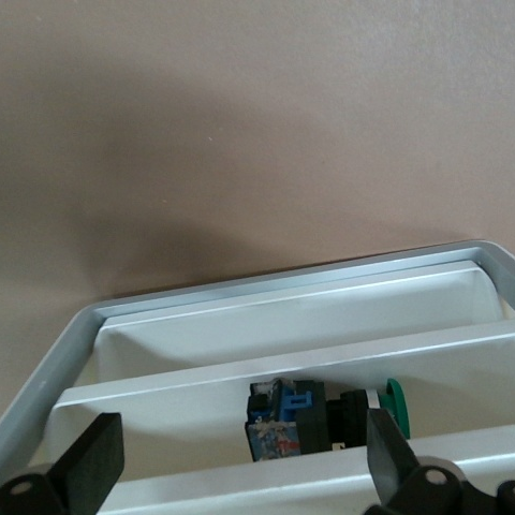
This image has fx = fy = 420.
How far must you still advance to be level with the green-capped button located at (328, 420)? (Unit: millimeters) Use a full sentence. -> Ignoring sideways offset, the green-capped button located at (328, 420) is ahead of the fingertips along the tool axis by 27 millimeters.
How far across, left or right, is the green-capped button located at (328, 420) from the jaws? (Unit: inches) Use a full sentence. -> The left-right offset of the green-capped button located at (328, 420) with respect to the end effector is 1.4 inches to the right.
